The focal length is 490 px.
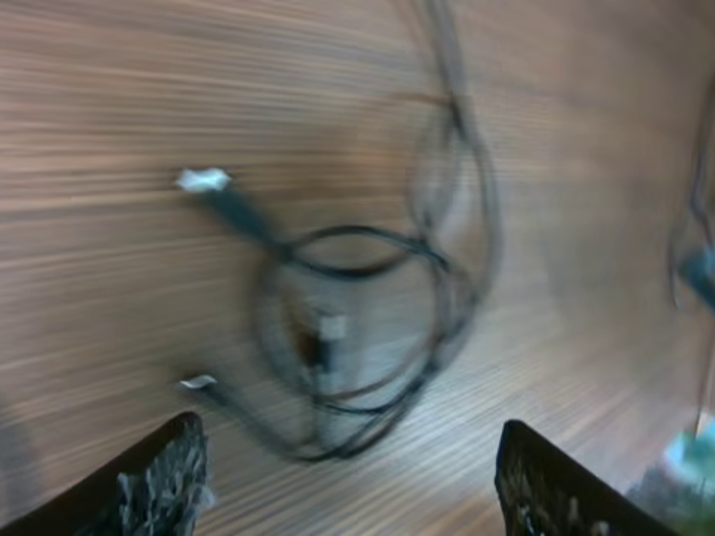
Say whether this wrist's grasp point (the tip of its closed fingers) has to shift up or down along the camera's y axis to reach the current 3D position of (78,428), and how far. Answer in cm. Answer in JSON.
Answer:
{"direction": "down", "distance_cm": 1.9}

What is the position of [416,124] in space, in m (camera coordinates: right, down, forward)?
(0.028, -0.069, 0.231)

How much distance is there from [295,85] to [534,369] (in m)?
0.282

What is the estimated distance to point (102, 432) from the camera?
6.45 inches

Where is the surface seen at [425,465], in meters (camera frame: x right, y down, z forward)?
(0.042, 0.121, 0.295)

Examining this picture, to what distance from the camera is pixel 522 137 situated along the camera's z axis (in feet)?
0.959

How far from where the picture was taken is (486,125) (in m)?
0.267

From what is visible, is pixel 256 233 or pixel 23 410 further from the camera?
pixel 256 233

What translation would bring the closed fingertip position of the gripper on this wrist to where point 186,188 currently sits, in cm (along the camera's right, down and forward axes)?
(-5.8, -6.1, 7.1)

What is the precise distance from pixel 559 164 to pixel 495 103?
8.7 centimetres

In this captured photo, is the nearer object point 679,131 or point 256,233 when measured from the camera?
point 256,233

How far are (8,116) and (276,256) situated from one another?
0.318 ft

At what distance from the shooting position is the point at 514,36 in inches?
10.54

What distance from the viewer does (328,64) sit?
0.193 meters

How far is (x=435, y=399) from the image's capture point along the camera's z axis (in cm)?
28.8

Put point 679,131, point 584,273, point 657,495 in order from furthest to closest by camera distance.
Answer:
point 657,495
point 679,131
point 584,273

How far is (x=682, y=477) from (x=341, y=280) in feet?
8.451

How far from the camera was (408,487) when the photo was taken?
0.289m

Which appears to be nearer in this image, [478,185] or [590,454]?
[478,185]

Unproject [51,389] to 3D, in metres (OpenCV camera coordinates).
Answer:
(-0.096, 0.038, 0.151)

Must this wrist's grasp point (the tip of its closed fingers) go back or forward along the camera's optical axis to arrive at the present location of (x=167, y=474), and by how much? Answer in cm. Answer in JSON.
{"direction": "back", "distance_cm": 1.9}

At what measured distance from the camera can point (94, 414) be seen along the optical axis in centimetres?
16.1

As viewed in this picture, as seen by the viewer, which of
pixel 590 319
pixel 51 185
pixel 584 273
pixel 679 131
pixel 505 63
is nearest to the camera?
pixel 51 185

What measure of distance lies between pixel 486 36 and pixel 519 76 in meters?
0.038

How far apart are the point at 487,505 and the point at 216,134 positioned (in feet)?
1.090

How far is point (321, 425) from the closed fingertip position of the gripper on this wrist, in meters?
0.143

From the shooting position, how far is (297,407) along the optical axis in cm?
21.8
